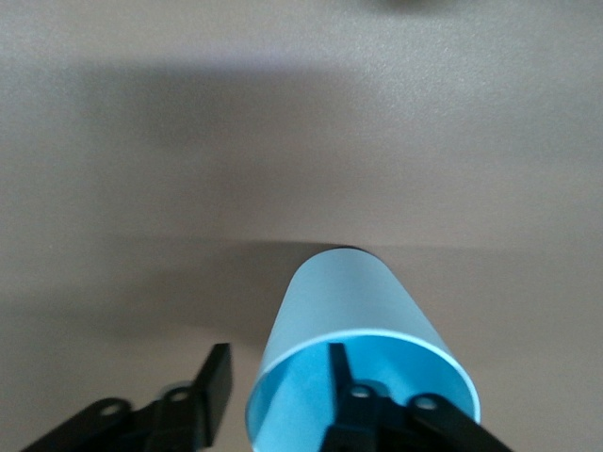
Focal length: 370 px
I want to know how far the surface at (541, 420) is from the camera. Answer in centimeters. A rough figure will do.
23
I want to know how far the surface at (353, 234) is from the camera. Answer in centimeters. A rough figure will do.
19
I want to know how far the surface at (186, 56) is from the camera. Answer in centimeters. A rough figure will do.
16
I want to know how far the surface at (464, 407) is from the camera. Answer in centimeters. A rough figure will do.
12
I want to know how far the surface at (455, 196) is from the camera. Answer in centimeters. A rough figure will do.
18
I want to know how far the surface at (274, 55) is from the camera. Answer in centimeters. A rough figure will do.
16
